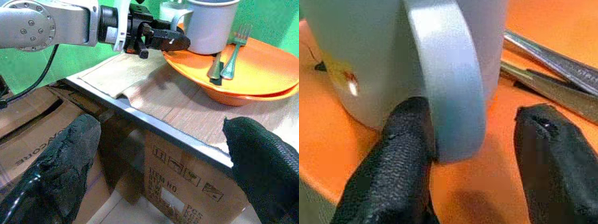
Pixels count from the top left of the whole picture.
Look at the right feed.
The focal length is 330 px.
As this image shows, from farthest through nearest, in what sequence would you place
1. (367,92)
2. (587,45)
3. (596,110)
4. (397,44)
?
(587,45) → (596,110) → (367,92) → (397,44)

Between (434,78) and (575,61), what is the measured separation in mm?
115

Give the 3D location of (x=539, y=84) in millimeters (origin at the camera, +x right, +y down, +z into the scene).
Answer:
(43, -13, 153)

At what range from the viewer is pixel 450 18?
7.6cm

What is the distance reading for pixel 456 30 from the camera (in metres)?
0.074

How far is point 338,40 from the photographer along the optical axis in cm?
9.6

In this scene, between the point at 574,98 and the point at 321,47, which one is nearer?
the point at 321,47

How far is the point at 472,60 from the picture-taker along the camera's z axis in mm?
73

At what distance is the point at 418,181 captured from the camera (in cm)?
6.8

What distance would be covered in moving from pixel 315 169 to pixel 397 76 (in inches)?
1.77

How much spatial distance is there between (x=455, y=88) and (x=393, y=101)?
0.045 metres

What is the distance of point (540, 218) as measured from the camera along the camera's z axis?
83mm

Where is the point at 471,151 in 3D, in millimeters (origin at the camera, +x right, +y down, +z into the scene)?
(6, 10, 86)

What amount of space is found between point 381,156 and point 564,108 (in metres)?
0.102

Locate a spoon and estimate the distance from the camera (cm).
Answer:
(575, 69), 15.9 cm

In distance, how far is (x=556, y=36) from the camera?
192mm

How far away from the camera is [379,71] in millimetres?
100

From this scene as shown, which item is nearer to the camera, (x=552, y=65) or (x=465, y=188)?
(x=465, y=188)
